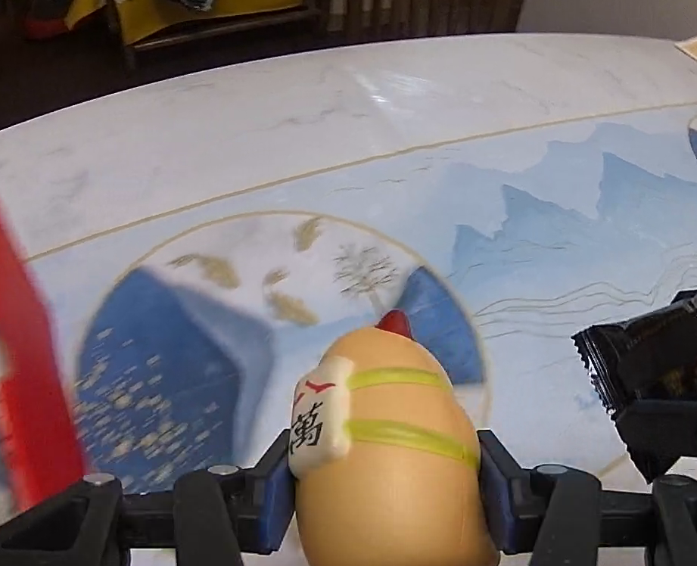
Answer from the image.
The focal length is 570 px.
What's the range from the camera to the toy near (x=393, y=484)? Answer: Approximately 11.1 cm
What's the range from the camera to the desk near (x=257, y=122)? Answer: Approximately 47.6 cm
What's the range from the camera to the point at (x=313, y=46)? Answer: Approximately 195.3 cm
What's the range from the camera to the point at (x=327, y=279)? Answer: Approximately 36.9 cm
